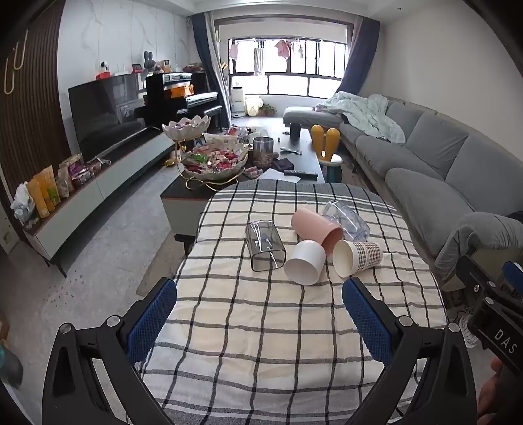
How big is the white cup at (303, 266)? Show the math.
Real span ~ 8.4 cm
Edges: (297, 283), (314, 241)
Span in pixels = sqrt((314 - 297)**2 + (283 - 241)**2) = 45 px
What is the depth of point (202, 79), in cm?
273.9
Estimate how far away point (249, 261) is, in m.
0.41
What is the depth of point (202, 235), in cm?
46.6
